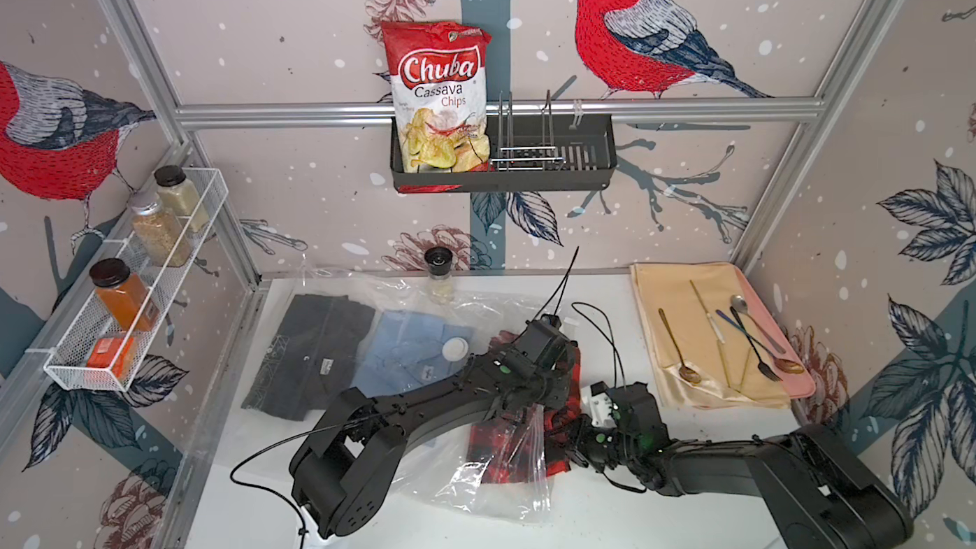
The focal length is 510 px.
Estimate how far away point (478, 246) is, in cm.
124.4
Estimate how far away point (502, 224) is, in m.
1.210
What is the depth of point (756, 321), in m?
1.130
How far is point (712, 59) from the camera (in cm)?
92.1
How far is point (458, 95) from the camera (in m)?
0.835
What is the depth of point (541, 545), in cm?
83.3
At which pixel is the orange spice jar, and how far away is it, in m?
(122, 291), 0.670 m
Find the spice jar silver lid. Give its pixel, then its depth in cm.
(161, 240), 77.5 cm
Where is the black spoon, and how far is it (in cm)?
(769, 372), 104.3 cm
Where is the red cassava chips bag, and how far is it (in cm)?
(438, 70), 83.0 cm
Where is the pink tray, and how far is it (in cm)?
(798, 380), 102.4 cm
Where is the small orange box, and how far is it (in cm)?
(103, 354), 67.9 cm
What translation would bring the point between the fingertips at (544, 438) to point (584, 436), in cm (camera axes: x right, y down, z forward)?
5.2, -2.6, -8.9
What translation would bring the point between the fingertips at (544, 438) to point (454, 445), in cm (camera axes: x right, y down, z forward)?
-16.6, 1.8, 2.7
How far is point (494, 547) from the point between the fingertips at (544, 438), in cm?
20.3
